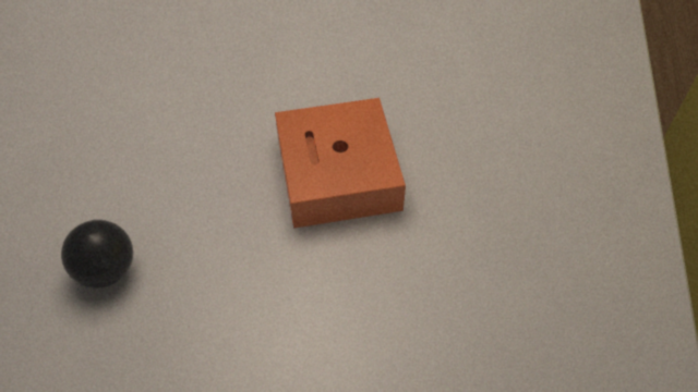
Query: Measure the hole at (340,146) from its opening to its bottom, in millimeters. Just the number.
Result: 10
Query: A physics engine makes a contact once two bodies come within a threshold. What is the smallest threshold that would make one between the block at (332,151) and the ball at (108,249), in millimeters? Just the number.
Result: 95
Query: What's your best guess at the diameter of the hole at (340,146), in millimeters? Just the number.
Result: 10
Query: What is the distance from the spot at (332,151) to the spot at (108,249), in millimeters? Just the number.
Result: 146
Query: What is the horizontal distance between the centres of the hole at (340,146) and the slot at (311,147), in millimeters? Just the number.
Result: 18
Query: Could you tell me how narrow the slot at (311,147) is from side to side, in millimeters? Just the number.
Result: 6
